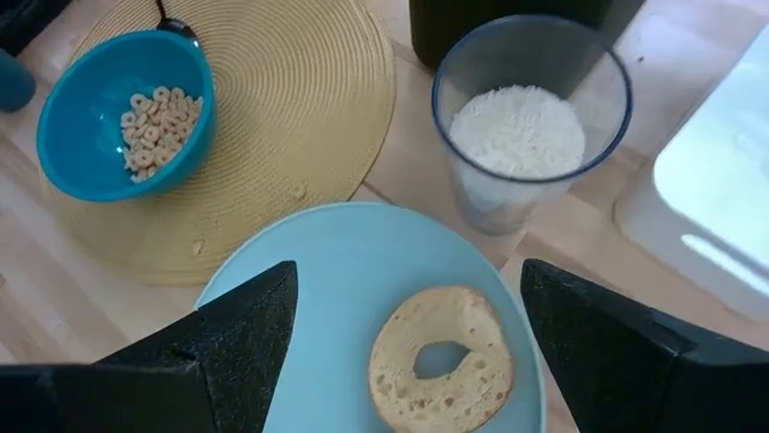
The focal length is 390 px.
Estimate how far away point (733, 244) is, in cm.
20.5
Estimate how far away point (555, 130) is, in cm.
20.8
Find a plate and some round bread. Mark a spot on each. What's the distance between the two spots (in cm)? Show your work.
Plate: pixel (373, 251), depth ≈ 31.8 cm
Round bread: pixel (447, 403), depth ≈ 25.6 cm
Gap in the image plane ≈ 10.7 cm
Depth gap = 31.8 - 25.6 = 6.2 cm
Straight-line distance = sqrt(gap in the image plane^2 + depth gap^2) = sqrt(10.7^2 + 6.2^2) = 12.4 cm
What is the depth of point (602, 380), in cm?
7.7
